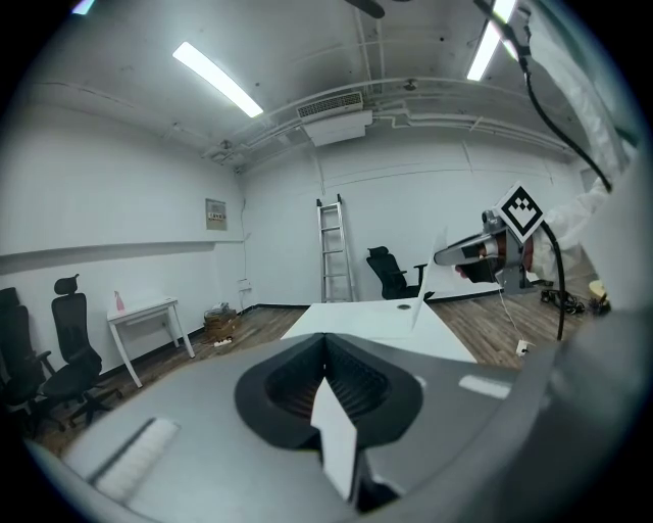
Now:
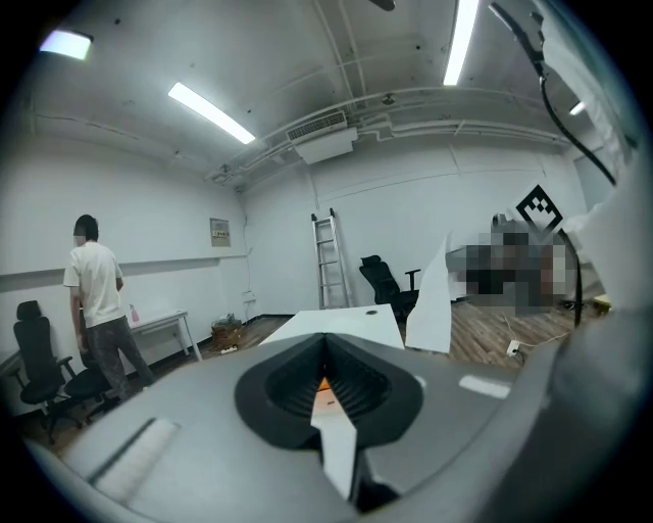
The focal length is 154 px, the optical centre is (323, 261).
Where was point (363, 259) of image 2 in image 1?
[371, 250]
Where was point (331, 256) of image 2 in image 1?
[335, 245]
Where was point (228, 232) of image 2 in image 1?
[224, 214]
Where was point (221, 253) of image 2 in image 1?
[217, 237]
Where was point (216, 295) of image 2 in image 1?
[210, 283]
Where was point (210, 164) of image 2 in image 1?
[210, 140]
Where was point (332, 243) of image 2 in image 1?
[337, 231]
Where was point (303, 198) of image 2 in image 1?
[308, 182]
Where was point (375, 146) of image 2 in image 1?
[389, 134]
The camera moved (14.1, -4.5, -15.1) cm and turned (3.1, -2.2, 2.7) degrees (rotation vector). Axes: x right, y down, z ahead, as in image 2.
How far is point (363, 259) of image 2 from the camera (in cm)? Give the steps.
Match in image 1: (371, 250)
Lens distortion: small
Corrected for the turn = (371, 250) rotated by (-3.1, 2.2, -2.7) degrees = (377, 256)
Disparity in x = 377 - 363 = 14 px
Pixels from centre = 377 - 323 = 54 px
Depth = (focal length * move right - pixels from centre * move ahead) / disparity = (154 * 14.1 - 54 * (-15.1)) / 14 = (2171.4 - (-815.4)) / 14 = 2986.8 / 14 = 213.3 cm
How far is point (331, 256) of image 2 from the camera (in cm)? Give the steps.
Match in image 1: (335, 245)
Lens distortion: small
Corrected for the turn = (335, 245) rotated by (-3.1, 2.2, -2.7) degrees = (340, 253)
Disparity in x = 340 - 331 = 9 px, too small to triangulate
Depth by eye: about 248.3 cm
